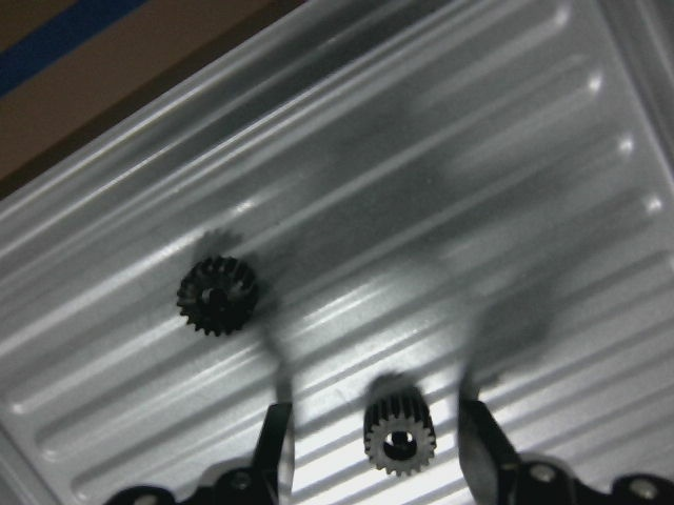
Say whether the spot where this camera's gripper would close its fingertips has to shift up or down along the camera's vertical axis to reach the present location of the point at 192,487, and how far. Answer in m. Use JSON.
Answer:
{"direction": "down", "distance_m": 0.021}

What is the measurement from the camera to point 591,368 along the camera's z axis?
14.7 cm

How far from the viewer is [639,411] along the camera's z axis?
0.15 metres

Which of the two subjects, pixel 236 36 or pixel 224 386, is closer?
pixel 236 36

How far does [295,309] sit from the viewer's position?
5.84 inches

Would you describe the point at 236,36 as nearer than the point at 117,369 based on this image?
Yes

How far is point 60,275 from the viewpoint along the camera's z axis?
0.490 feet

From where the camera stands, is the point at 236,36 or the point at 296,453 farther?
the point at 296,453

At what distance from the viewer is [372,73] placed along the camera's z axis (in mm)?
133

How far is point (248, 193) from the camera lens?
14.1 centimetres

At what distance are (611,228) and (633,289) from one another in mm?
20

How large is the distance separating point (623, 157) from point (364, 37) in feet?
0.26

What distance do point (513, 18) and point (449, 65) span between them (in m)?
0.02

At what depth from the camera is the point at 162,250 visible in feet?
0.48

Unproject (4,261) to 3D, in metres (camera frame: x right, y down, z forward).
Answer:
(-0.102, 0.003, 0.149)

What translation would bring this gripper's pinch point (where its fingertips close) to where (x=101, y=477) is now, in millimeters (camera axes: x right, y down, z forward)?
(-91, 18, 4)

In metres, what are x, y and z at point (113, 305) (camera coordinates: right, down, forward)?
(-0.070, 0.016, 0.151)

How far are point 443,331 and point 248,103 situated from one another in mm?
87

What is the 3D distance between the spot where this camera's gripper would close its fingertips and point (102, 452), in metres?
0.09

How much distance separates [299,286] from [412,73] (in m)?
0.07

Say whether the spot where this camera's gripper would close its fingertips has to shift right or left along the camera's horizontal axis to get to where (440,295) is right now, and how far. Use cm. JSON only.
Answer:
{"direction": "right", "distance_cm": 1.8}

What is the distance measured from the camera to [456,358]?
0.15m

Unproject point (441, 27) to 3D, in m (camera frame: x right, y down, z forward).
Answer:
(0.027, -0.060, 0.129)

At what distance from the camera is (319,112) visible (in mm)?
136

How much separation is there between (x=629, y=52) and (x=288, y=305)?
0.381 feet
